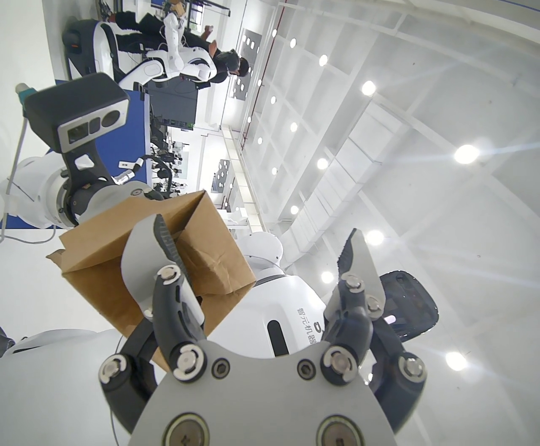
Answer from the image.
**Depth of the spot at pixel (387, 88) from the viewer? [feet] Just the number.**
18.6

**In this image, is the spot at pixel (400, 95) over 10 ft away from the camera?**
yes

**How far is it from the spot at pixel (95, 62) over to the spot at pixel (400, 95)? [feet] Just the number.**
23.0

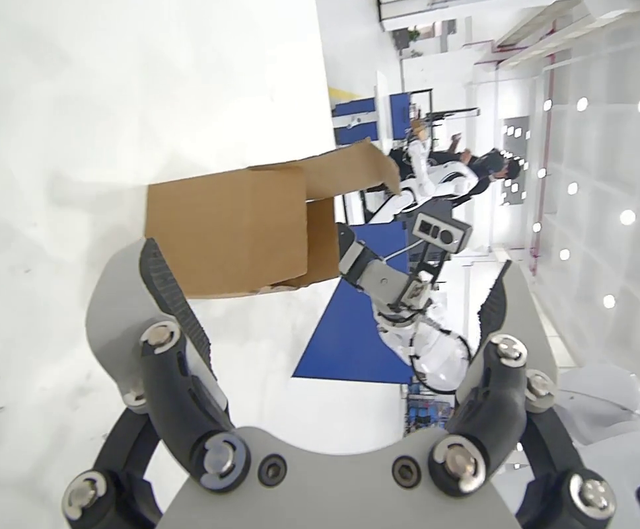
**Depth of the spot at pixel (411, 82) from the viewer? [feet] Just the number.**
20.8

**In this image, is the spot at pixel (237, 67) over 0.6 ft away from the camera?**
yes

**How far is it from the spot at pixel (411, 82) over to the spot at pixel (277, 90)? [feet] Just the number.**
23.7

